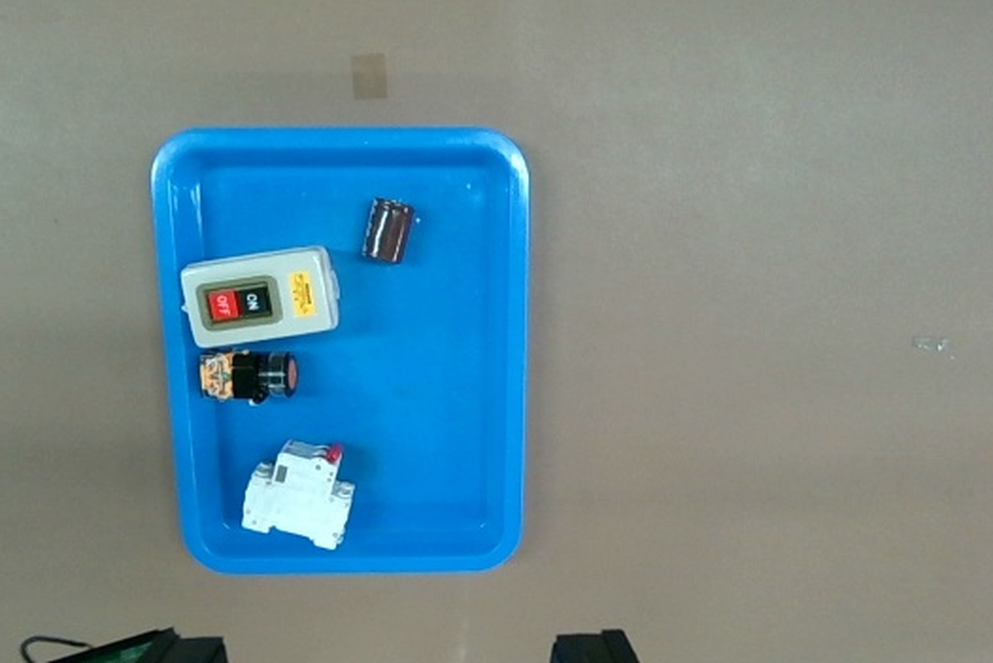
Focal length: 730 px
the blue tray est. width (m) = 0.261
